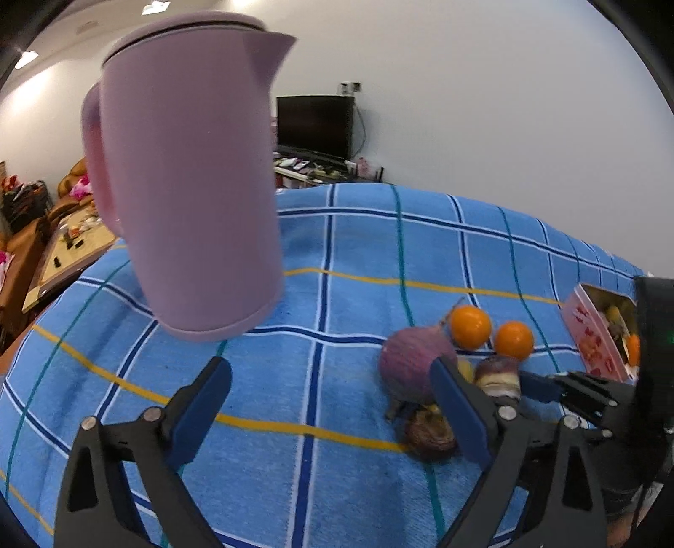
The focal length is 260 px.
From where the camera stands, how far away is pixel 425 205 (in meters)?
0.283

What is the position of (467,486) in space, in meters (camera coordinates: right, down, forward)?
(0.087, 0.125, 0.109)

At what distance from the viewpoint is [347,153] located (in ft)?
4.945

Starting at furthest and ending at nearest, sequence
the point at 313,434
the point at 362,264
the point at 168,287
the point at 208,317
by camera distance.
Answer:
the point at 362,264 → the point at 208,317 → the point at 168,287 → the point at 313,434

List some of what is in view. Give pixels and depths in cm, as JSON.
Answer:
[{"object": "tall pink kettle", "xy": [190, 190], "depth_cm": 12.4}, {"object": "purple fruit", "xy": [415, 363], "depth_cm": 13.4}, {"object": "brown fruit", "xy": [430, 434], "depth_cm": 12.5}]

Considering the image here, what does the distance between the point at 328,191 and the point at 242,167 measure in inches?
6.53

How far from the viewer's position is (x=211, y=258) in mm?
156

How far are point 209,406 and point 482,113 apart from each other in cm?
150.4

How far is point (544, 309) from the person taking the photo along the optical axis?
0.768ft

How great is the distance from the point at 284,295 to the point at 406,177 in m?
1.486

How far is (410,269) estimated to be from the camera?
257 millimetres

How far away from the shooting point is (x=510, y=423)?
59 mm

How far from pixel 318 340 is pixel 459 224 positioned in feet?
0.713

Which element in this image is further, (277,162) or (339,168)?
(277,162)

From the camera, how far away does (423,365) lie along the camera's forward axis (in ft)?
0.432

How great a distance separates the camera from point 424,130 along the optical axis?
1.204 metres

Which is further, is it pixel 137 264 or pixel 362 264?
pixel 362 264

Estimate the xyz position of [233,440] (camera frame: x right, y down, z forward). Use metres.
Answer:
(-0.058, 0.091, 0.128)
